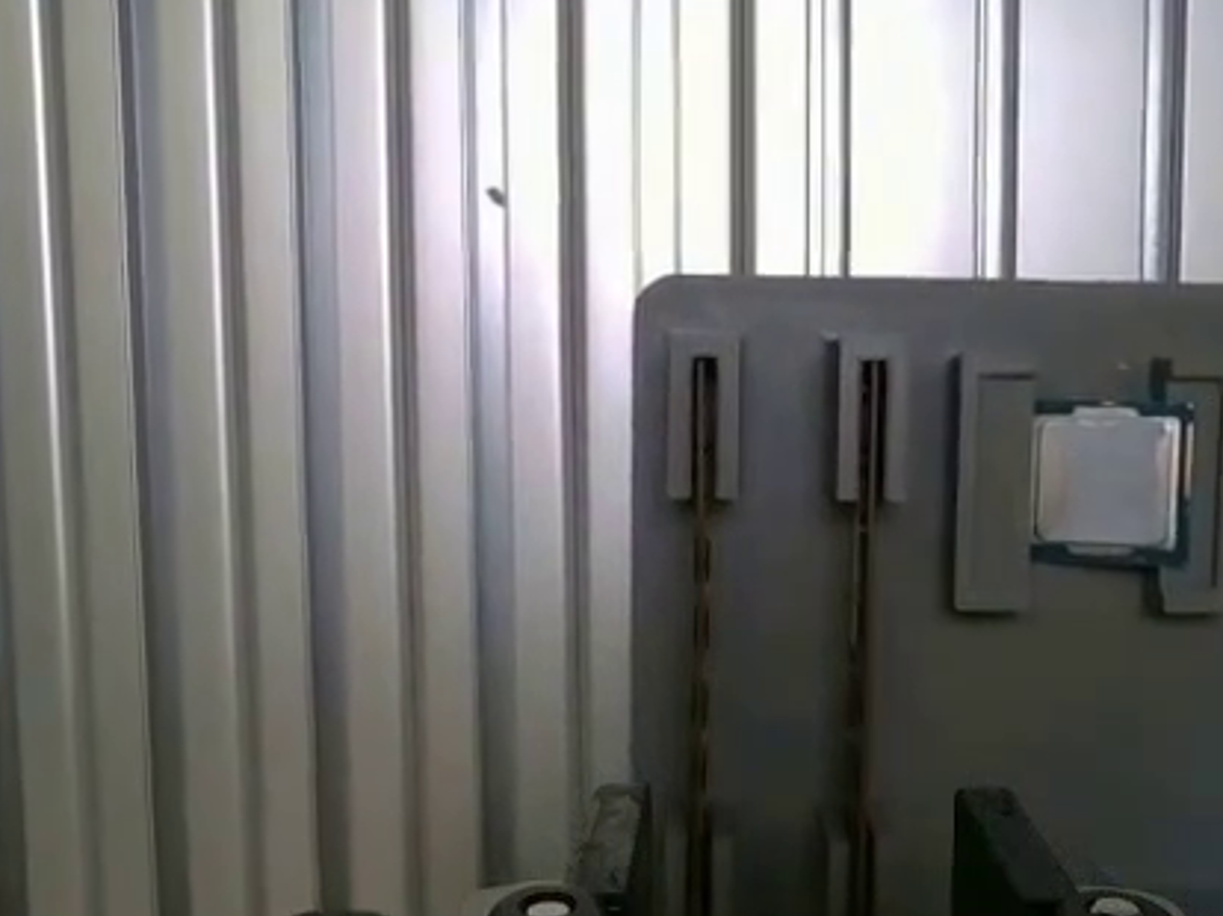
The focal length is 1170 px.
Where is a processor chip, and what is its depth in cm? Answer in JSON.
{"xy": [1109, 459], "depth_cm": 26.1}
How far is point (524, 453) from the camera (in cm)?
27.5
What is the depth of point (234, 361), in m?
0.273
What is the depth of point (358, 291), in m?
0.272
